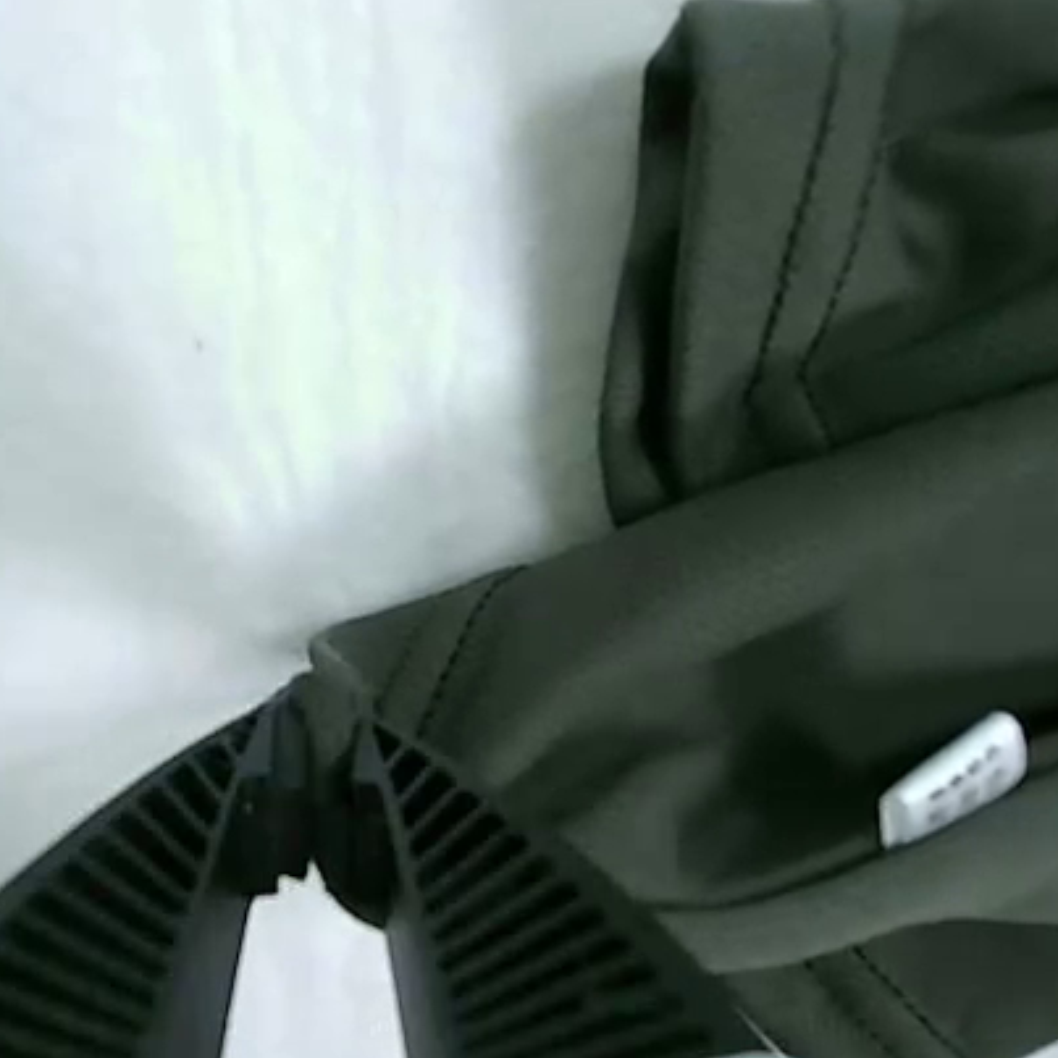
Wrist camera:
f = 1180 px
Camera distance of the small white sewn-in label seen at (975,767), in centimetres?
I'd say 14.3 centimetres.
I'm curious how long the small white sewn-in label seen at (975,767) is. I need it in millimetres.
My estimate is 20 millimetres.
